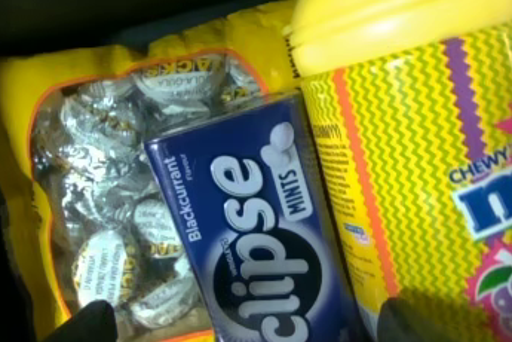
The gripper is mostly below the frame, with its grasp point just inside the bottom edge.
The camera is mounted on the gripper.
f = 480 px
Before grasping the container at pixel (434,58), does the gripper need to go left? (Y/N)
N.
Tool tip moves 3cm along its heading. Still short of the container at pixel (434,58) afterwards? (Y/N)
N.
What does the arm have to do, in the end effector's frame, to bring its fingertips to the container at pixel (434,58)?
Right 3.5cm; up 5.2cm; forward 1.4cm.
